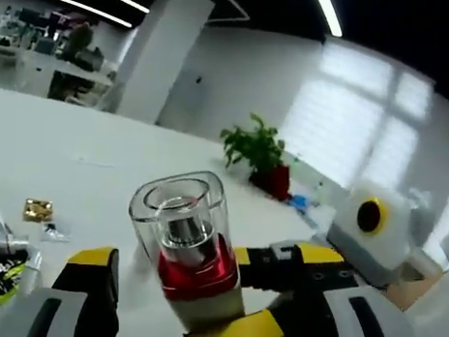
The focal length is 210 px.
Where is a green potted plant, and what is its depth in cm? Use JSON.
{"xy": [255, 145], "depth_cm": 105.3}
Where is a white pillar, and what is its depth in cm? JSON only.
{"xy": [176, 18], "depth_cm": 254.3}
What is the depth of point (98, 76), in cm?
237.0
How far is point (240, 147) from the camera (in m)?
1.103
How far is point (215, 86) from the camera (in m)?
3.383
